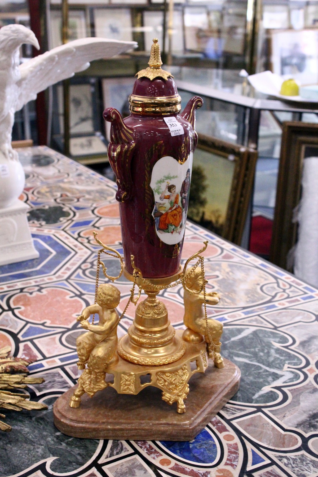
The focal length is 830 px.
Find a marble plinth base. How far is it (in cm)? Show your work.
Position in the image: (149, 409)
Edges: (56, 425), (237, 389)
Apparent span = √((237 - 56)² + (425 - 389)²) = 185 px
Actual span ≈ 26.7 cm
Depth = focal length · actual span / apparent span = 830 · 26.7 / 185 = 119.8 cm
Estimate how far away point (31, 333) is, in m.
1.449
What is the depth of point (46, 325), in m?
1.483
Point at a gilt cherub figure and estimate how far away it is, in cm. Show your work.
Position in the image: (97, 342)
Edges: (78, 406), (109, 284)
Apparent span = √((109 - 78)² + (406 - 284)²) = 126 px
Actual span ≈ 18.2 cm
Depth = focal length · actual span / apparent span = 830 · 18.2 / 126 = 119.9 cm
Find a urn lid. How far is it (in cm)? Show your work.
Position in the image: (155, 88)
Edges: (154, 38), (155, 113)
Apparent span = √((155 - 154)² + (113 - 38)²) = 75 px
Actual span ≈ 10.3 cm
Depth = focal length · actual span / apparent span = 830 · 10.3 / 75 = 114.0 cm
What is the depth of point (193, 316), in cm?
125.6
